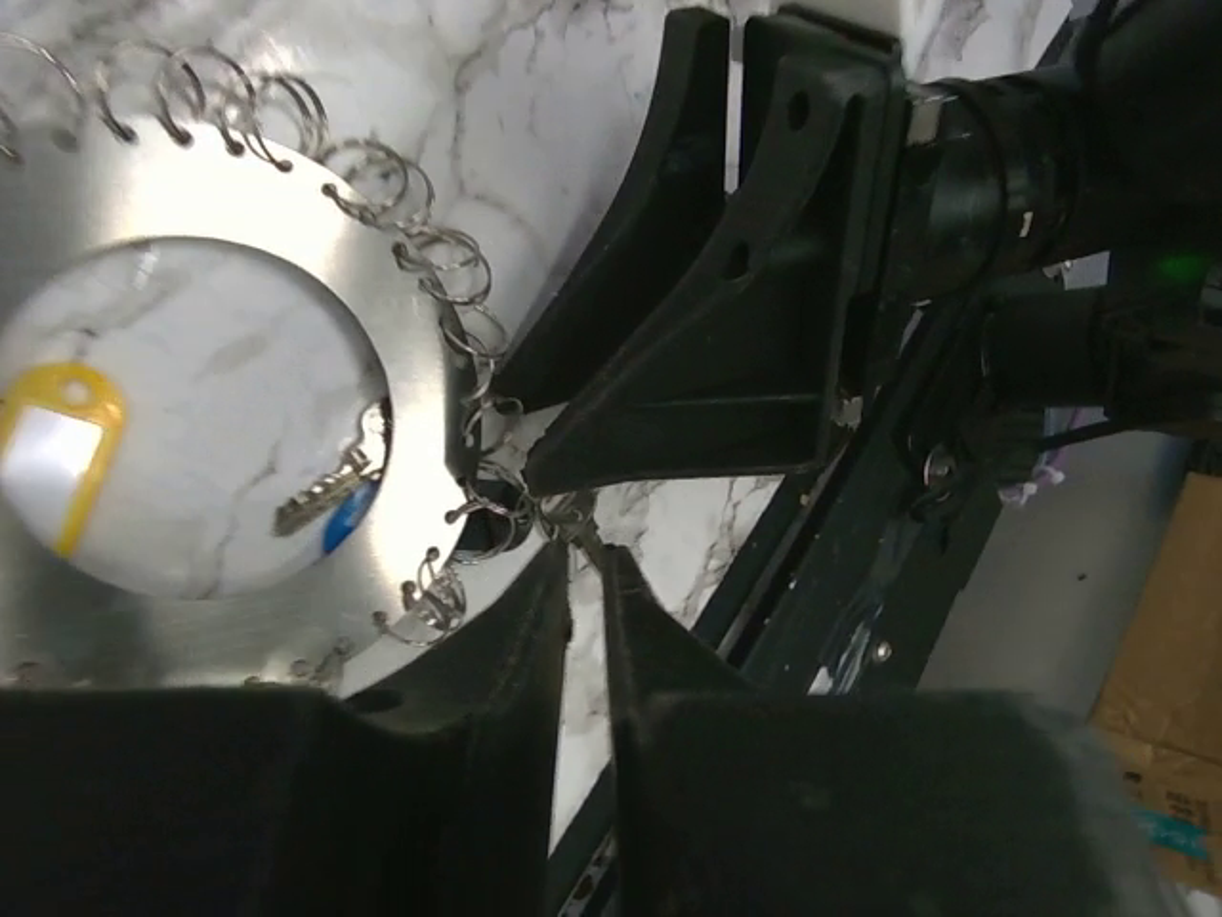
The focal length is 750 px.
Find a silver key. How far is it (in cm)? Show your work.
Pixel: (363, 463)
Edge pixels: (292, 533), (388, 424)
Size in pixels = sqrt((388 - 292)**2 + (533 - 424)**2) = 145 px
Real size ~ 3.9 cm
Distance = focal length * real size / size in pixels = 750 * 3.9 / 145 = 20.2 cm
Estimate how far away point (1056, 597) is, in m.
0.508
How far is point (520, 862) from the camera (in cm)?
6.9
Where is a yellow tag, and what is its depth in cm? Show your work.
Pixel: (62, 415)
Edge pixels: (24, 516), (82, 366)
Size in pixels = sqrt((82 - 24)**2 + (516 - 366)**2) = 161 px
Real size ~ 3.5 cm
Distance = focal length * real size / size in pixels = 750 * 3.5 / 161 = 16.3 cm
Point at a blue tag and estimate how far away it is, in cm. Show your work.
Pixel: (340, 524)
Edge pixels: (322, 542), (376, 488)
Size in pixels = sqrt((376 - 322)**2 + (542 - 488)**2) = 76 px
Real size ~ 2.0 cm
Distance = focal length * real size / size in pixels = 750 * 2.0 / 76 = 19.7 cm
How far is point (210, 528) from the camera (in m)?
0.185
